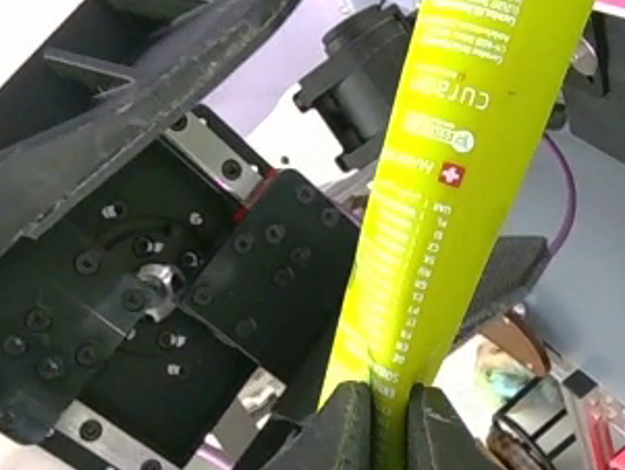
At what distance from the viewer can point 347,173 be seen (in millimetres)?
528

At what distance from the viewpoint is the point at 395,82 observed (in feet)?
1.659

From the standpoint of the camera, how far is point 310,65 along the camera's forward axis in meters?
0.859

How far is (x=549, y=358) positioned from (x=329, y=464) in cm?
85.1

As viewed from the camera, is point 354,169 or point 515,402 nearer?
point 354,169

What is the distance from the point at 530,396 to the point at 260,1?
90.81 inches

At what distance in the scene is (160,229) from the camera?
0.762ft

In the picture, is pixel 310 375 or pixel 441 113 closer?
pixel 441 113

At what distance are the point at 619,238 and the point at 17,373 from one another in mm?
513

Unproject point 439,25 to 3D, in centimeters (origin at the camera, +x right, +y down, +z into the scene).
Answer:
(2.0, -3.3, 13.0)

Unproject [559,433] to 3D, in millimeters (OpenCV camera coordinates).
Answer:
(682, 547, 2172)

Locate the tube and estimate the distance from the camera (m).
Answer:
[476,102], 0.127 m

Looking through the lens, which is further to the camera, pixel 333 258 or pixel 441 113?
pixel 333 258

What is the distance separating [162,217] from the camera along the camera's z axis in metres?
0.232

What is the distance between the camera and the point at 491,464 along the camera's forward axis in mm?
93

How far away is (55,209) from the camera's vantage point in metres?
0.177

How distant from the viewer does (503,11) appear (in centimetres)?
12.5

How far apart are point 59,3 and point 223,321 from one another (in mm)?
567
